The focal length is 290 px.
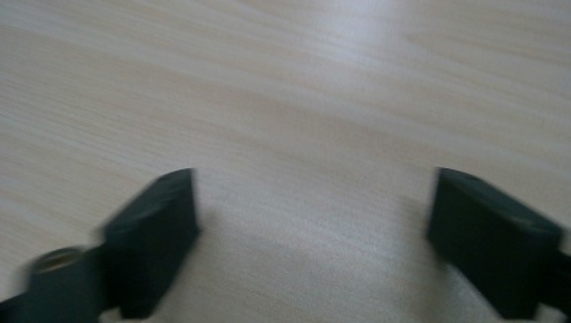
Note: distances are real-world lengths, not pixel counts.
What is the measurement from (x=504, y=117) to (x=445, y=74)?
0.109ft

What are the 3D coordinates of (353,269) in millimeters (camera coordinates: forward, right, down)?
(103, 24, 38)

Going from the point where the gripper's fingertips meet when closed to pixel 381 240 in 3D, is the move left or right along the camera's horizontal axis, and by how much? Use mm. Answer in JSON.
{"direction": "right", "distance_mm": 27}

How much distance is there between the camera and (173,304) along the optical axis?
97 mm

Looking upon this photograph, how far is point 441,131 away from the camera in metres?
0.13

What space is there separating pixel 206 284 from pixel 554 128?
6.31 inches

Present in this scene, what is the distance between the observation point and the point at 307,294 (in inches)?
3.90

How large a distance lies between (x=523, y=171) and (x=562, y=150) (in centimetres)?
2.3

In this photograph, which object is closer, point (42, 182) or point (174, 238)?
point (174, 238)

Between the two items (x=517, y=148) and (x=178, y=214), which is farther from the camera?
(x=517, y=148)

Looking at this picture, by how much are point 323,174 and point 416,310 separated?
57mm

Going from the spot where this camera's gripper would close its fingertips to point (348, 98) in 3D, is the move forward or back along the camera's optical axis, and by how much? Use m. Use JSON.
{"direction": "forward", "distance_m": 0.024}

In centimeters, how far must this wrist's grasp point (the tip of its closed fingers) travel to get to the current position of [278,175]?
1.3

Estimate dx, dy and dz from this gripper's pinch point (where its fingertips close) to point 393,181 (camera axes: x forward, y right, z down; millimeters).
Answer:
(6, 35, 1)

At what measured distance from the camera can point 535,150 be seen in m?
0.12

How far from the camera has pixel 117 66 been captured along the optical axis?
5.74 inches

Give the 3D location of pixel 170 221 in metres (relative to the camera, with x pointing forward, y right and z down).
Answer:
(0.070, -0.028, 0.014)

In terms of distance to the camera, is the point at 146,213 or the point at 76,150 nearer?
the point at 146,213

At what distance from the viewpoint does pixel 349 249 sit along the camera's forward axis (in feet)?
0.35

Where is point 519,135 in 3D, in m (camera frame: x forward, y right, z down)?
(0.128, 0.103, -0.011)

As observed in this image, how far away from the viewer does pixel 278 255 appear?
10.5 cm

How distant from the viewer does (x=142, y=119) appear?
13.1 cm

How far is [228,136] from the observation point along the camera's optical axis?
0.13 m

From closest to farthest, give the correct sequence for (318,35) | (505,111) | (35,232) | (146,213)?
1. (146,213)
2. (35,232)
3. (505,111)
4. (318,35)

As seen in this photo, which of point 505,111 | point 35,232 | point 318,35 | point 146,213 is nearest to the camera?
point 146,213

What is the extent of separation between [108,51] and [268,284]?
0.14 m

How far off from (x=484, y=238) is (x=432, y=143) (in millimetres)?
66
